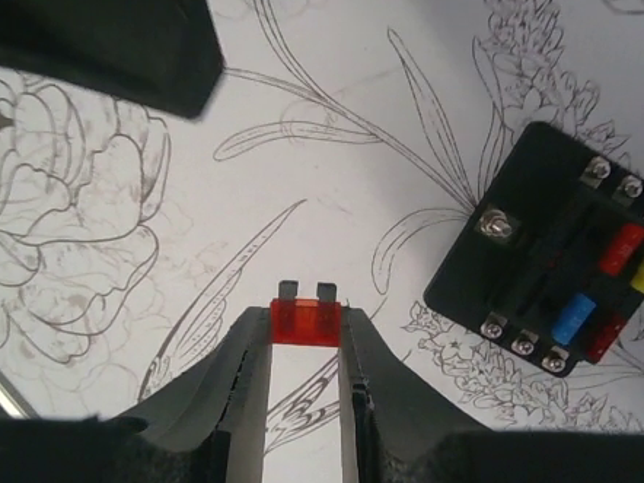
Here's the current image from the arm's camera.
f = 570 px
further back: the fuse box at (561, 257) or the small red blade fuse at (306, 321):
The fuse box.
